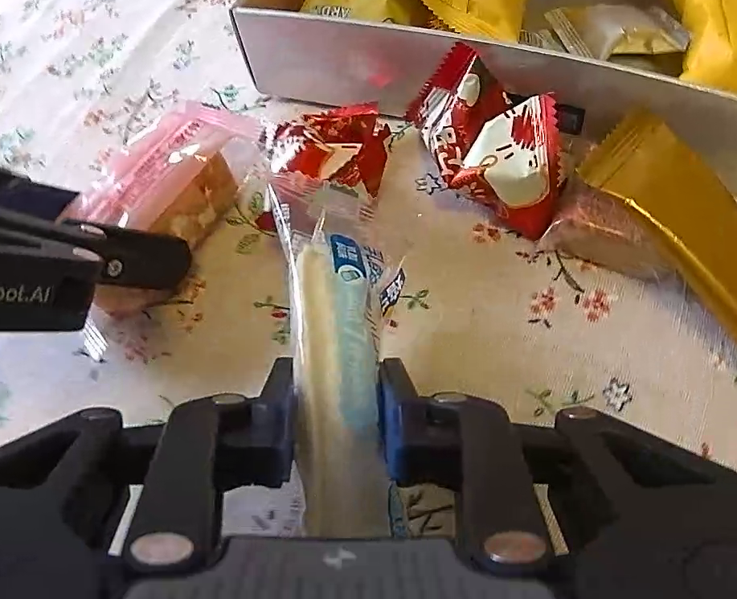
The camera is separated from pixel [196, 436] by 8 cm.
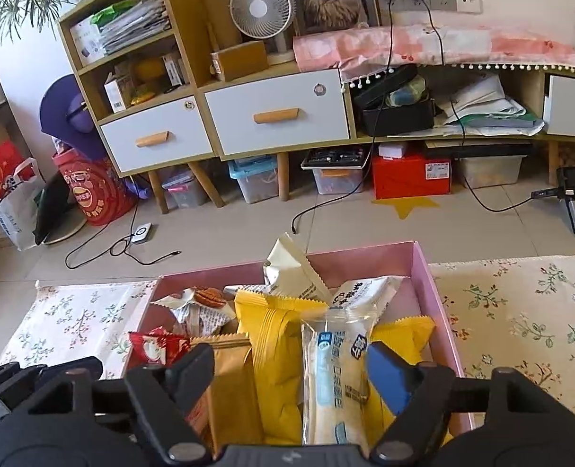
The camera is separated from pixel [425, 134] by 84 cm.
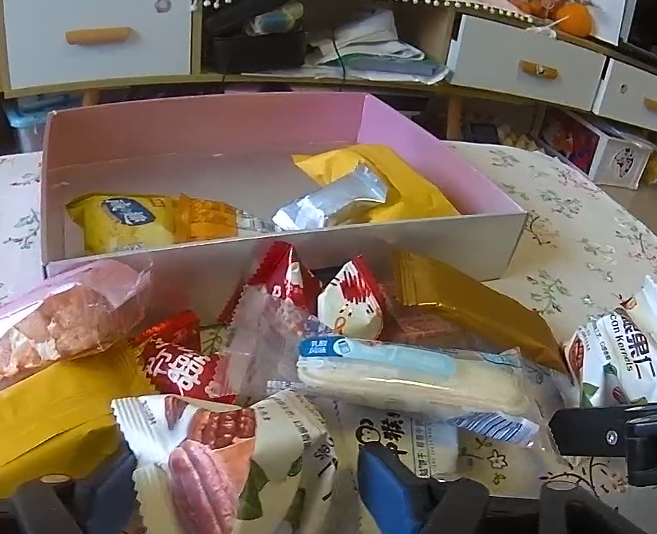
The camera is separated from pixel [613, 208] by 44 cm.
